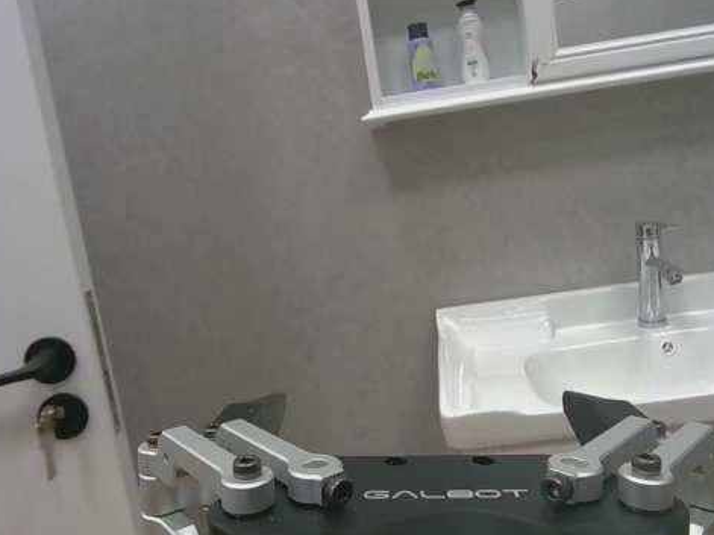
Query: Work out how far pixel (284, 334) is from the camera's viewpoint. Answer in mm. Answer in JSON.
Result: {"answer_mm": 154}
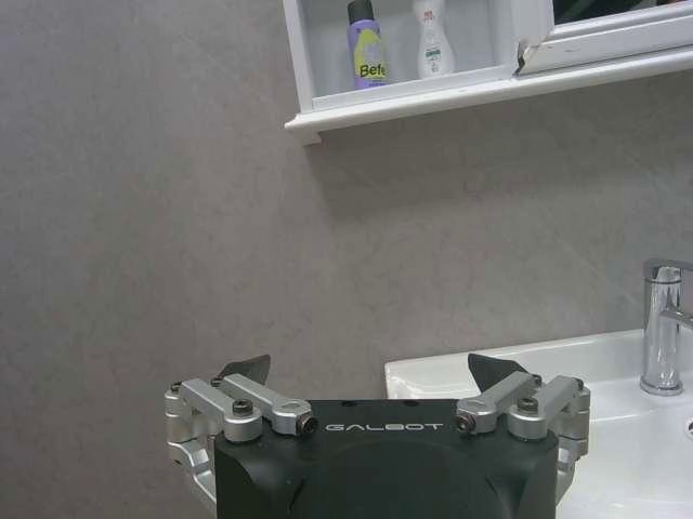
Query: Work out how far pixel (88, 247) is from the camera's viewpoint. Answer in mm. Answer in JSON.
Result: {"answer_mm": 696}
